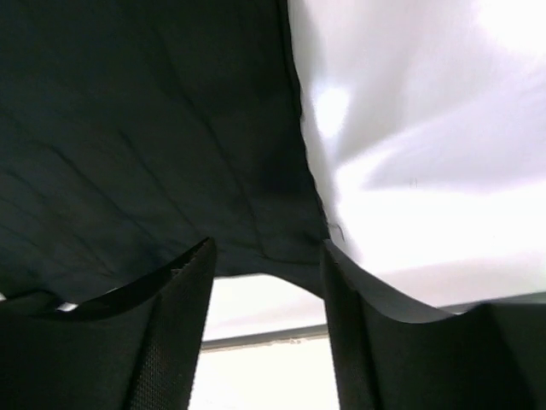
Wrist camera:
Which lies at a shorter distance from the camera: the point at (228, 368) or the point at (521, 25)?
point at (521, 25)

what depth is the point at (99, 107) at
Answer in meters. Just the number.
0.162

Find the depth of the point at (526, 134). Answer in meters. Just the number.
0.137

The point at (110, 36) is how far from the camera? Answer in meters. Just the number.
0.134

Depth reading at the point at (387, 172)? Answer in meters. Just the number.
0.164

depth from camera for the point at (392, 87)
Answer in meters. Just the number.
0.133

